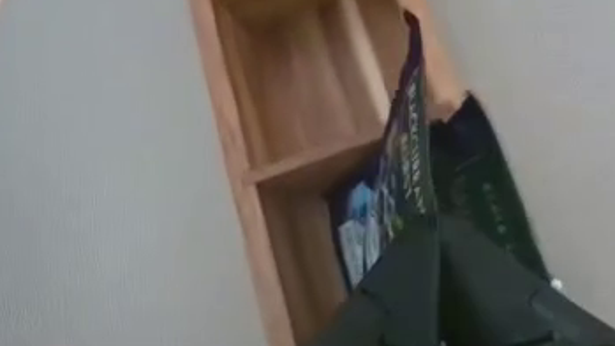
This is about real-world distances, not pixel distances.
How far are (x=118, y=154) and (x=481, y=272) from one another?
208 millimetres

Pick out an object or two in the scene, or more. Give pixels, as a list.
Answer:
- lighter blue packet (355, 232)

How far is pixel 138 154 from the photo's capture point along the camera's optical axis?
0.836 ft

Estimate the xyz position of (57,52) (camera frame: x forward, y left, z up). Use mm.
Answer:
(278, 115, 57)

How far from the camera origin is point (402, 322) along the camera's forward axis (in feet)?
0.21

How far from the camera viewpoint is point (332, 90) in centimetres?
23.2

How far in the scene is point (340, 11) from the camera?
23.5 cm

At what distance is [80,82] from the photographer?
27.1cm

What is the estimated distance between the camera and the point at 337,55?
0.23 meters

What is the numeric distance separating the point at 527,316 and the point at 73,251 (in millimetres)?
224

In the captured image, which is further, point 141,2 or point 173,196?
point 141,2

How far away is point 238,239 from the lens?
234 millimetres

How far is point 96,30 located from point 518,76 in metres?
0.19

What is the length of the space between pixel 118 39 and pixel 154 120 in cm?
4.6

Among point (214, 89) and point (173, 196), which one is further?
point (173, 196)

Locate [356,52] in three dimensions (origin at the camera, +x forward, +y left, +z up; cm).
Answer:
(23.2, -2.1, 5.0)

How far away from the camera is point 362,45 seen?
23.1 cm

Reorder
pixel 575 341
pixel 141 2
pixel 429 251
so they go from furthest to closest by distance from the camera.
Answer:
pixel 141 2, pixel 429 251, pixel 575 341
